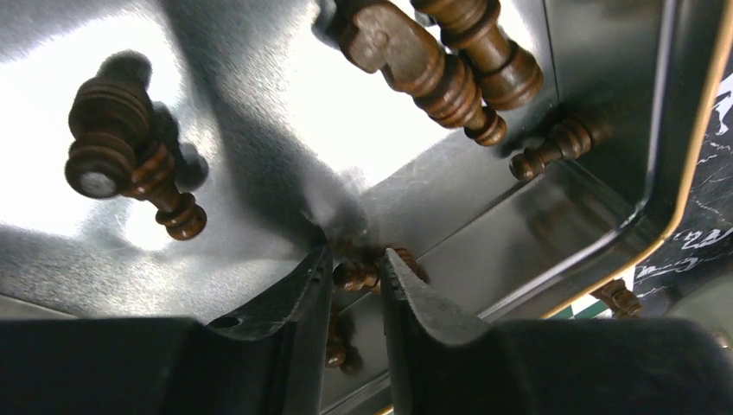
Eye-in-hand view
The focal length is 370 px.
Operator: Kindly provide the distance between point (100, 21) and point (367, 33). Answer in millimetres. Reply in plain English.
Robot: Between point (100, 21) and point (367, 33), the distance is 57 millimetres.
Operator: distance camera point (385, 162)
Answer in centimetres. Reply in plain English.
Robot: In this image, the depth of point (385, 162) is roughly 13.1 centimetres.
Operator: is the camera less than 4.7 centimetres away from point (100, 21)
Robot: Nope.
